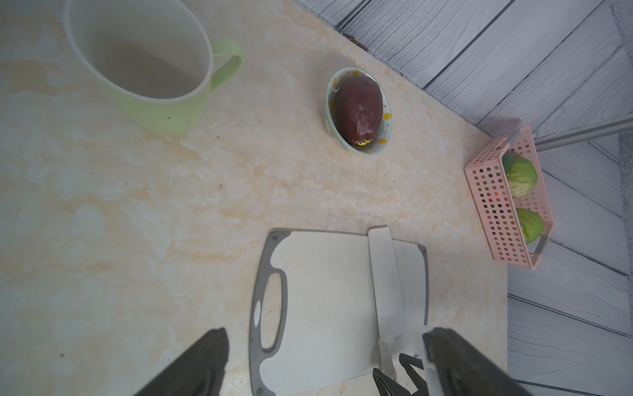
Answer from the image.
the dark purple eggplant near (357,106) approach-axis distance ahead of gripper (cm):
25.9
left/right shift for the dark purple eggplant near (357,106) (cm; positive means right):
4.8
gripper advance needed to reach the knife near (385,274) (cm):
23.8
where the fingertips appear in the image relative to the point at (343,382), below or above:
above
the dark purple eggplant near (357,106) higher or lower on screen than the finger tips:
higher
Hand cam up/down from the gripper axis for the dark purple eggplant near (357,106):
up
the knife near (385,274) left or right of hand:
right
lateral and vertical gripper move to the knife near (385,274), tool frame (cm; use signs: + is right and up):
11.3, -19.2
